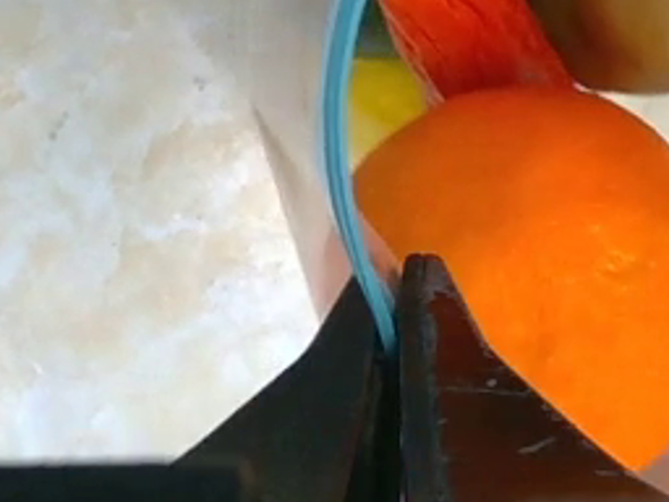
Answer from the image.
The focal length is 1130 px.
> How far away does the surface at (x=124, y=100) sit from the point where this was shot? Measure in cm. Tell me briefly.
The depth of the surface at (x=124, y=100) is 35.1cm.
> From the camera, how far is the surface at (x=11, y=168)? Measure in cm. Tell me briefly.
From the viewpoint of this photo, the surface at (x=11, y=168) is 35.2cm away.
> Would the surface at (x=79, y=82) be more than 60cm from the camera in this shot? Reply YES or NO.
NO
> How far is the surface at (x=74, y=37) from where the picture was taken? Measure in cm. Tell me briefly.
The camera is separated from the surface at (x=74, y=37) by 34.3cm.
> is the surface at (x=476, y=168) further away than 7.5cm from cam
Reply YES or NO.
YES
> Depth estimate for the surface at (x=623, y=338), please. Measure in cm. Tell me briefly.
The estimated depth of the surface at (x=623, y=338) from the camera is 17.8cm.
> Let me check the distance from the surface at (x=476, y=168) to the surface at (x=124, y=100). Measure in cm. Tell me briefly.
The distance separating the surface at (x=476, y=168) and the surface at (x=124, y=100) is roughly 19.3cm.
